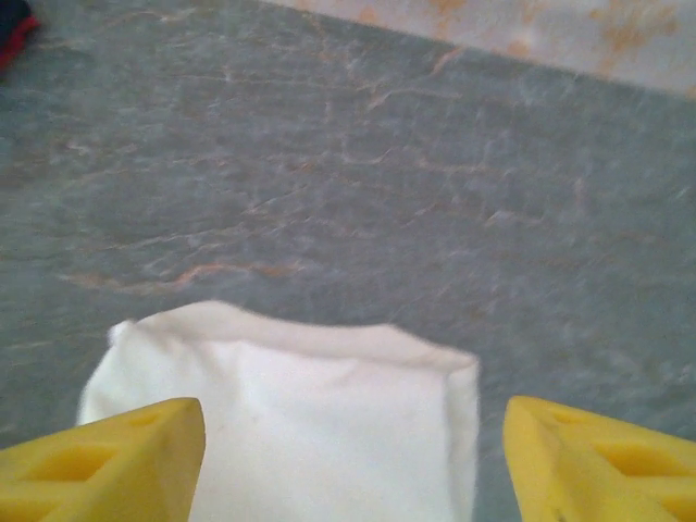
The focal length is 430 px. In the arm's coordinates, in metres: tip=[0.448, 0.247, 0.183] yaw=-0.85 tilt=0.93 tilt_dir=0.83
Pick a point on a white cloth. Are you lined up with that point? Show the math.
White cloth: pixel (337, 424)
Where the gripper would land, going straight down: (388, 447)
Error right in the picture ≈ -0.027 m
Error up in the picture ≈ 0.012 m
Picture right, in the arm's axes = (cos(yaw), sin(yaw)) = (cos(-0.85), sin(-0.85)) = (0.660, -0.751)
Picture up, in the arm's axes = (-sin(yaw), cos(yaw)) = (0.751, 0.660)
Move = error right × picture right + error up × picture up = -0.027 × (0.660, -0.751) + 0.012 × (0.751, 0.660) = (-0.009, 0.028) m
New position = tip + move = (0.448, 0.247) + (-0.009, 0.028) = (0.439, 0.275) m
Length of the move = √((-0.009)² + 0.028²) = 0.029 m
Lined up (within 0.02 m)? 0.029 ≥ 0.02, so no
